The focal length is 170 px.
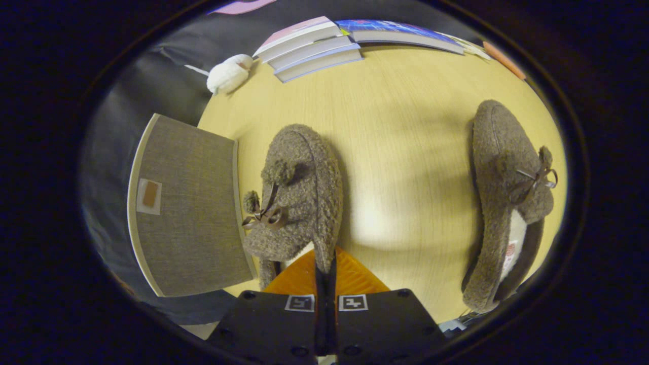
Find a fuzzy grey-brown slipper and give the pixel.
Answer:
(299, 197)

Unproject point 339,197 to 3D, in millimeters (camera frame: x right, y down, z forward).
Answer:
(8, 8, 129)

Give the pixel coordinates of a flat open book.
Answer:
[400,34]

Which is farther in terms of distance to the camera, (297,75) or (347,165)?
(297,75)

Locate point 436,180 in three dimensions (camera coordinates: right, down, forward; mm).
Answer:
(109, -10, 144)

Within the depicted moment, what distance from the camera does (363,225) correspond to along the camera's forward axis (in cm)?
16.3

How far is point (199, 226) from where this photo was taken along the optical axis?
165mm

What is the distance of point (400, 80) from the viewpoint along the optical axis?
0.172 metres

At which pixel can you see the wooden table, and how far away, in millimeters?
(405, 152), 159 millimeters

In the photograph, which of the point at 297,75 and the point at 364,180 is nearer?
the point at 364,180

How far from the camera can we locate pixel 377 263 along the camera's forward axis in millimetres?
151

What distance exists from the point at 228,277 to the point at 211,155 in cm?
21.4

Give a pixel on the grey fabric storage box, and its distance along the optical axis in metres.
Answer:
(190, 208), 0.160 metres

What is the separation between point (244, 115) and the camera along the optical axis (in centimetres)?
28.1

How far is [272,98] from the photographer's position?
25.6 centimetres

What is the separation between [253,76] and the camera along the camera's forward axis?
329mm

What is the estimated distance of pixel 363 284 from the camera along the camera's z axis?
0.277 ft

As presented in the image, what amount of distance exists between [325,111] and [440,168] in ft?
0.539

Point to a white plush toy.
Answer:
[229,74]

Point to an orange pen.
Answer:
(503, 60)

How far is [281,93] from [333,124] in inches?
5.99

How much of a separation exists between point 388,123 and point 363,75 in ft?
0.380

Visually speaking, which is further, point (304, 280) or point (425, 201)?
point (425, 201)
